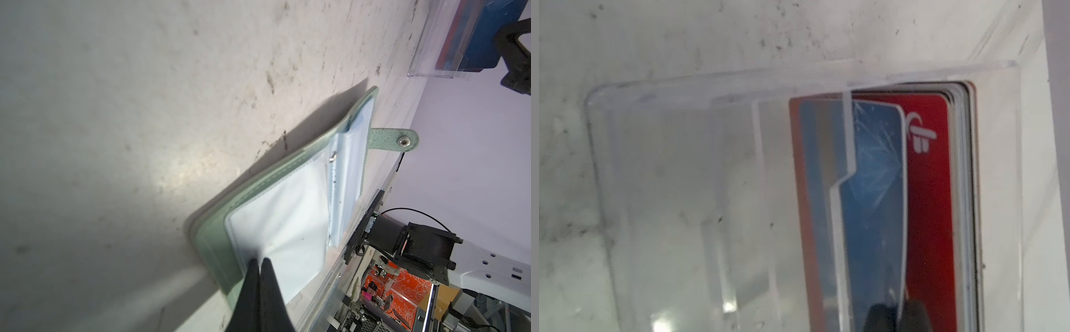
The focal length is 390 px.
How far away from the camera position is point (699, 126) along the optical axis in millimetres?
139

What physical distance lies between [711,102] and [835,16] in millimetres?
59

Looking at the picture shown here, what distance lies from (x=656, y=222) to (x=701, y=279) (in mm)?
25

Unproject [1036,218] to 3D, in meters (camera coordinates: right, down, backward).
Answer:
(0.173, 0.038, -0.271)

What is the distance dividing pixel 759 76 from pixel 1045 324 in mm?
300

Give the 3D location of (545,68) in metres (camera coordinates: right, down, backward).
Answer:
(-0.065, -0.025, -0.117)

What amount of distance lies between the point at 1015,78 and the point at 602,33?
22.1 cm

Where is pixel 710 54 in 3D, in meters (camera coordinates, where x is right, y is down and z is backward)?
(-0.030, -0.035, -0.136)

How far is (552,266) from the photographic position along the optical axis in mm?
128

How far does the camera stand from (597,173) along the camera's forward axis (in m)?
0.128

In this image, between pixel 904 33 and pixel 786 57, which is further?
pixel 904 33

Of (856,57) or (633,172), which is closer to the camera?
(633,172)

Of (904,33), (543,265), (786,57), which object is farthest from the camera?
(904,33)

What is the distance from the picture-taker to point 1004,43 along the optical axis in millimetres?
219

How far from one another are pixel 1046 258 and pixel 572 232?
300 millimetres

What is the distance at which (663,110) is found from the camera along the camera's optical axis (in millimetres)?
132

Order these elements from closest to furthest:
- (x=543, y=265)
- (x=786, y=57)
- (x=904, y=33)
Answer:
(x=543, y=265) < (x=786, y=57) < (x=904, y=33)

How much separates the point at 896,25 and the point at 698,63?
3.52 inches

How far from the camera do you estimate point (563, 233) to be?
0.127 metres

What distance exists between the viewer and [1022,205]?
25.4 cm

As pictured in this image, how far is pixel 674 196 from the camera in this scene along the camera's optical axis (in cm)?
13.9

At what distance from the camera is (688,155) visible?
0.139 metres
